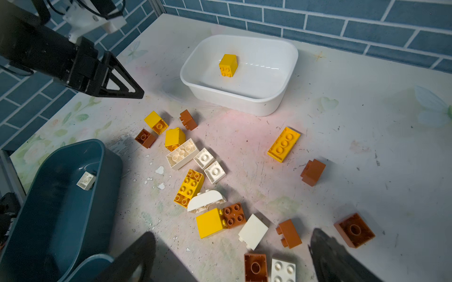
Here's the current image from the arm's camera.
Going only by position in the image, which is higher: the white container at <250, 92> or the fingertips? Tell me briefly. In the image, the white container at <250, 92> appears higher than the fingertips.
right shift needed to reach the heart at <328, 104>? yes
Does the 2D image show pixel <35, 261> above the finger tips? No.
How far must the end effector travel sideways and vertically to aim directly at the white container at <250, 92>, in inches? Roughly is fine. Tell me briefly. Roughly 2 inches to the right and 1 inch up.
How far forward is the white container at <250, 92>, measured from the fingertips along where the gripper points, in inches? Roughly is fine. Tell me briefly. Looks like 13 inches.
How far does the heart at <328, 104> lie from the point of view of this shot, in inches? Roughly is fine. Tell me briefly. Looks like 13 inches.
